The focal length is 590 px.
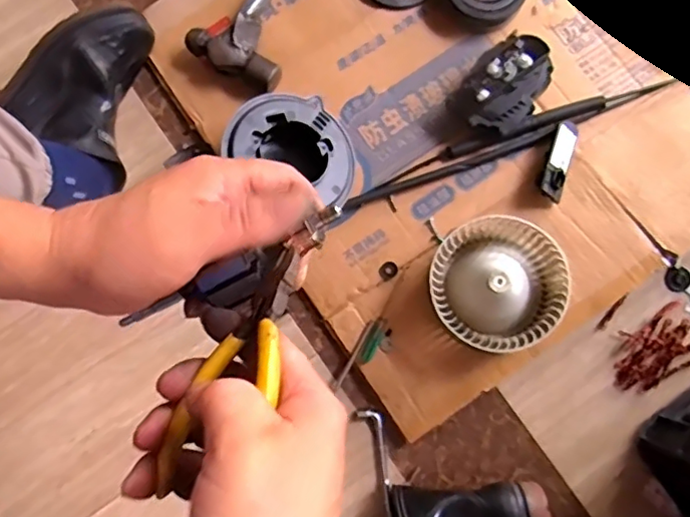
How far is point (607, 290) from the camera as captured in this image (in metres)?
0.673

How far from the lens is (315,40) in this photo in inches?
29.59

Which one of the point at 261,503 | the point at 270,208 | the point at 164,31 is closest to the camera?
the point at 261,503

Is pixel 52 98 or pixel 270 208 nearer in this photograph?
pixel 270 208

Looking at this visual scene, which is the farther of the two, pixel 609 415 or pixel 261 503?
pixel 609 415

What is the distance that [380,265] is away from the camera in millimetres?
707

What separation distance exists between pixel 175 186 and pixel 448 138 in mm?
508

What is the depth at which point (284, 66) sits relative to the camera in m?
0.736

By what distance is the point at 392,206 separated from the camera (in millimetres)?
718

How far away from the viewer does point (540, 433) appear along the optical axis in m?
0.701

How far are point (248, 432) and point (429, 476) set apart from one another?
53.7 cm

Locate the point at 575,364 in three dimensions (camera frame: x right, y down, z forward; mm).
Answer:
(275, 127, 702)

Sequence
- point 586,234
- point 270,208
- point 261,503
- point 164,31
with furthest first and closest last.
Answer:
point 164,31
point 586,234
point 270,208
point 261,503

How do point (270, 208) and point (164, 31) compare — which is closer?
point (270, 208)

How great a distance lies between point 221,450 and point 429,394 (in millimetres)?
507

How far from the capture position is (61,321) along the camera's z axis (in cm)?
71.8

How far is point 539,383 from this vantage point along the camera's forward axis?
0.702 metres

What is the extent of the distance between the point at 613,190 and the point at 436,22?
305 millimetres

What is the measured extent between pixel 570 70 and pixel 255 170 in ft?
1.954

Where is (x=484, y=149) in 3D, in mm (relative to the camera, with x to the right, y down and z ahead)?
(170, -132, 715)

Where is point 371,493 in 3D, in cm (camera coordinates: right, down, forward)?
(3.1, 27.6, 68.8)

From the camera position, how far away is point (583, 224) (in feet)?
2.261

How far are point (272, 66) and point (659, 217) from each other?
0.491 m
